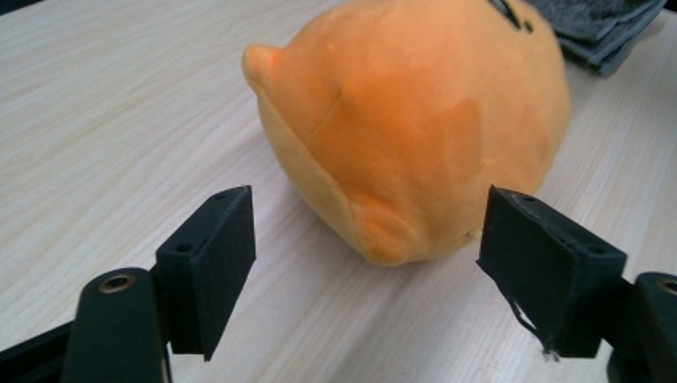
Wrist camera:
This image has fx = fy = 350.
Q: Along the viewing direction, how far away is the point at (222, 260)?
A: 7.8cm
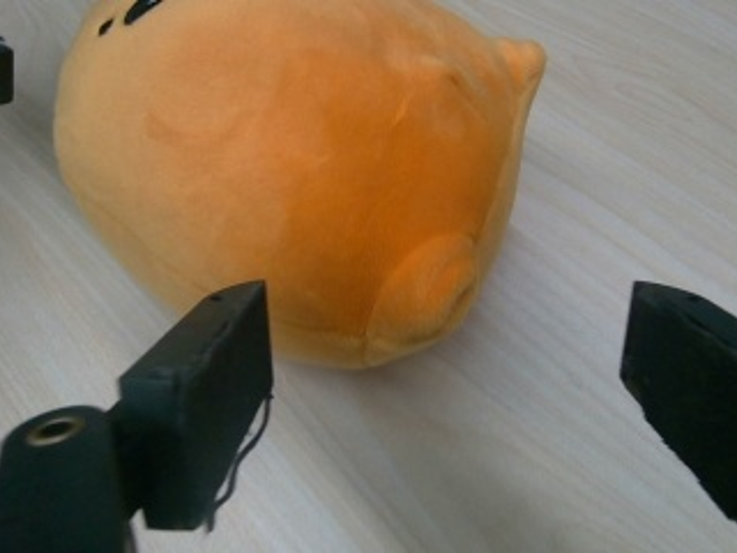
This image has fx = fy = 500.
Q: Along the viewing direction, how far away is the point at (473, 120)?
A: 11.0cm
